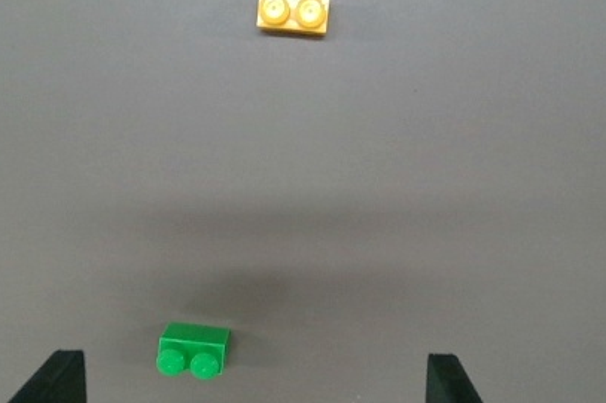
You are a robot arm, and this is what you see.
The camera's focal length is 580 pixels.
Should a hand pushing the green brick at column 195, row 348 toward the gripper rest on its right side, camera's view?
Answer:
no
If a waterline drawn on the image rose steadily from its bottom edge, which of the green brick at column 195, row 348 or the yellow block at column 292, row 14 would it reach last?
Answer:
the yellow block
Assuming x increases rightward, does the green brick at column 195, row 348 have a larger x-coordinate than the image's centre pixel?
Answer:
no
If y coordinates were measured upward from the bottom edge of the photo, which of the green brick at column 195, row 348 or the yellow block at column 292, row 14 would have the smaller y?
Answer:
the green brick
